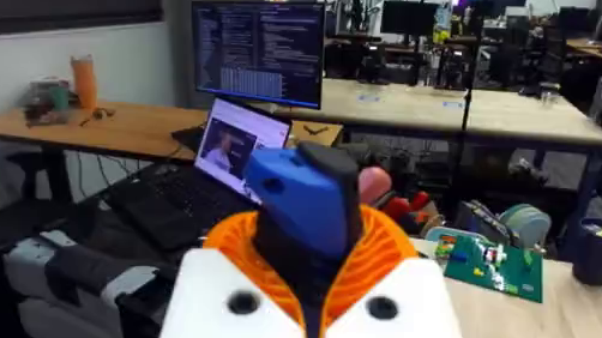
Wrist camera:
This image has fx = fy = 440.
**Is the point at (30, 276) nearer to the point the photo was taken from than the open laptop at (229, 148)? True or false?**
true

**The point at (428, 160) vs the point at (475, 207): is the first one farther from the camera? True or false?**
true

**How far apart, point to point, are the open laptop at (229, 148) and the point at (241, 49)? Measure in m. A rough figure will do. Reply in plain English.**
The point at (241, 49) lies at a distance from the open laptop at (229, 148) of about 0.7 metres.

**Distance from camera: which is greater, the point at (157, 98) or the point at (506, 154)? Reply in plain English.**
Seen from the camera, of the point at (157, 98) and the point at (506, 154) the further one is the point at (157, 98).

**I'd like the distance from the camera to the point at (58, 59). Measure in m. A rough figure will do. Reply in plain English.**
The point at (58, 59) sits 2.3 metres from the camera.

